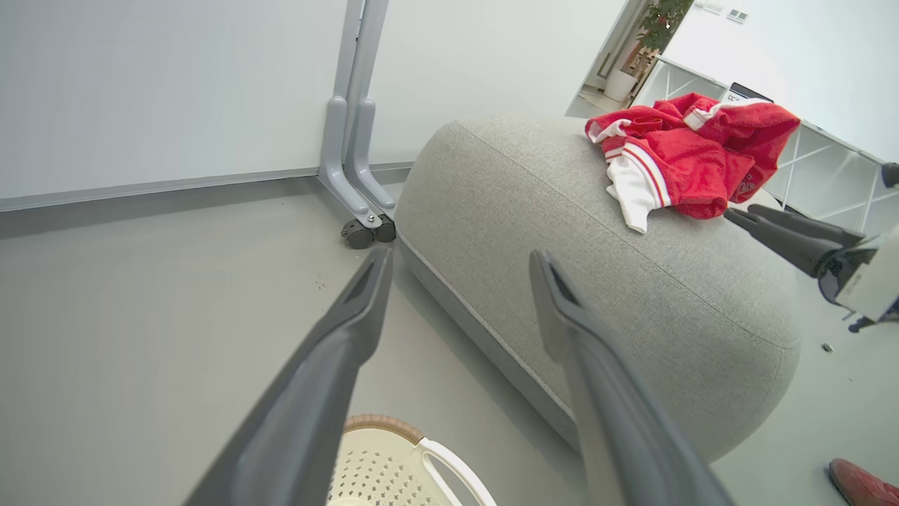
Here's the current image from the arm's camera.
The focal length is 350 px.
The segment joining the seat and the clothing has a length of 0.185 m.
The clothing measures 0.211 m across.
